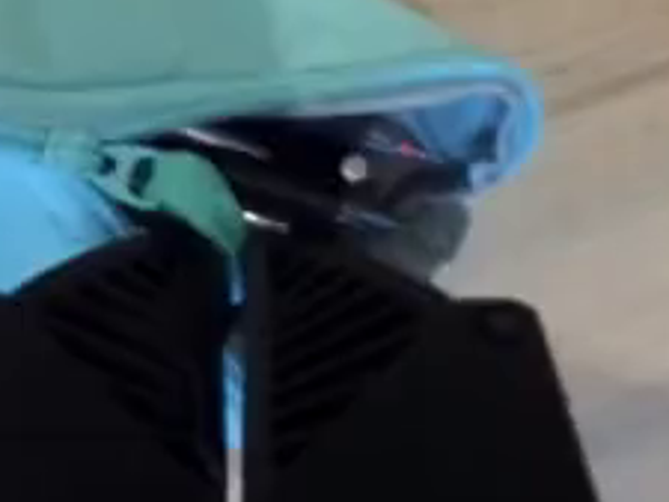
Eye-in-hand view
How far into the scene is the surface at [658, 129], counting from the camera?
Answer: 33.4 centimeters
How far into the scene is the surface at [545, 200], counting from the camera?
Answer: 32.9 centimeters
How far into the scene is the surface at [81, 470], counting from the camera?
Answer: 13.8 centimeters
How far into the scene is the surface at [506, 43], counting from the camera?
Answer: 31.1 centimeters
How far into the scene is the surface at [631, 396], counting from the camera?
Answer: 35.9 centimeters
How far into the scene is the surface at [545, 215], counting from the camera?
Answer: 33.1 centimeters
